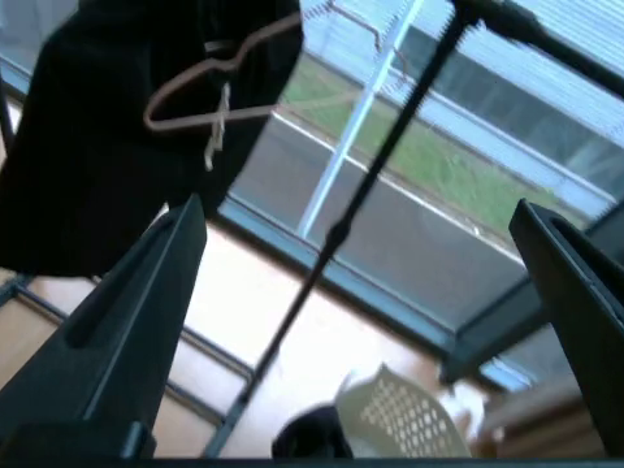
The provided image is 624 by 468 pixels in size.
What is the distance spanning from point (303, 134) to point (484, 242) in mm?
687

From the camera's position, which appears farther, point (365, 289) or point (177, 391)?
point (365, 289)

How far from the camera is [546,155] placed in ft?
3.589

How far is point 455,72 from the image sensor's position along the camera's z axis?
3.380ft

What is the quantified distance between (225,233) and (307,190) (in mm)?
337

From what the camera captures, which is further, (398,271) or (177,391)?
(398,271)

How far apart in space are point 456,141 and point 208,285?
89.6 centimetres

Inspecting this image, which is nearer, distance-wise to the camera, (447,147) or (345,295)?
(447,147)

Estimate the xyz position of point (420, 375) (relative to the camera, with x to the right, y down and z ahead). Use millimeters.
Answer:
(377, 490, 1447)

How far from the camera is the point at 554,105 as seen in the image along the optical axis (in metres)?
1.001

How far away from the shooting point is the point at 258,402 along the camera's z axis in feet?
4.074

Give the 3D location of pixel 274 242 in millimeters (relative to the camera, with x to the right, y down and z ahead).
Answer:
(-135, 31, 1561)

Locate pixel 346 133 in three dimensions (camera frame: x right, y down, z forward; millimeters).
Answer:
(106, -307, 1285)

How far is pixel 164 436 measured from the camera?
3.677 ft

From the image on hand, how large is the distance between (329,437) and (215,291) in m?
0.650

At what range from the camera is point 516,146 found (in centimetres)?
110.4

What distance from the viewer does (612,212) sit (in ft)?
3.540

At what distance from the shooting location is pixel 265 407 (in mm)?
1238

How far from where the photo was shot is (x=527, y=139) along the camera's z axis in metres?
1.085

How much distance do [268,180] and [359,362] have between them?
71.4 centimetres

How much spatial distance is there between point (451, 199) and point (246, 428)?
90.8cm
